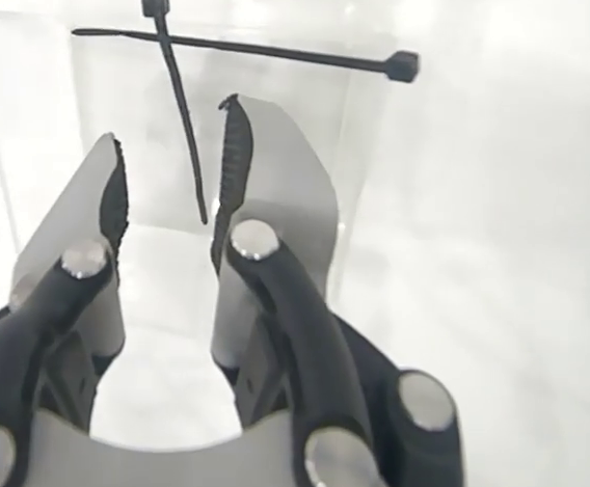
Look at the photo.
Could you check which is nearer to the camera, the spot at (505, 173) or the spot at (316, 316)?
The spot at (316, 316), by the look of it.

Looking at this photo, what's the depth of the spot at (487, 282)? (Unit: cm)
It's roughly 17.0 cm from the lens.

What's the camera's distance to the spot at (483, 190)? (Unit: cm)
It's 14.8 cm away.

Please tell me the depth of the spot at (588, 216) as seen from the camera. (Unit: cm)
Depth: 15.0 cm.

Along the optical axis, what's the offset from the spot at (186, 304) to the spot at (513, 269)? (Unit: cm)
Estimated -2.8 cm.

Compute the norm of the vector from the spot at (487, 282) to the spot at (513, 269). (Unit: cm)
0.9 cm or so.

